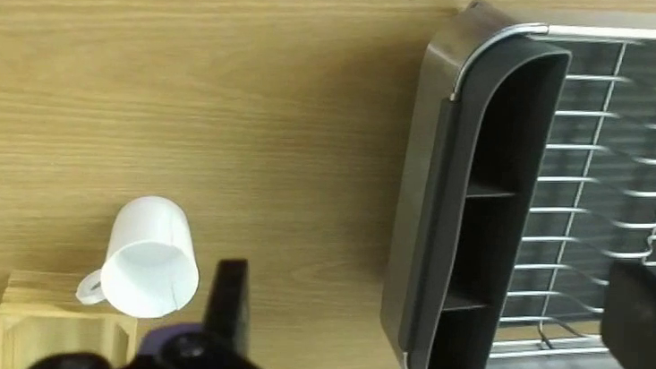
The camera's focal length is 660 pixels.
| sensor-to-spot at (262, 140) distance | 555 mm |
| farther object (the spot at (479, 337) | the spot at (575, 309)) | the spot at (575, 309) |
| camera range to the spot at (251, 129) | 550 mm |
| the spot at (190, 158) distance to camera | 549 mm |
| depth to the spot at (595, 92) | 583 mm |
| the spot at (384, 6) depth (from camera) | 529 mm |
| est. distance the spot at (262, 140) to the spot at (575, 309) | 379 mm |
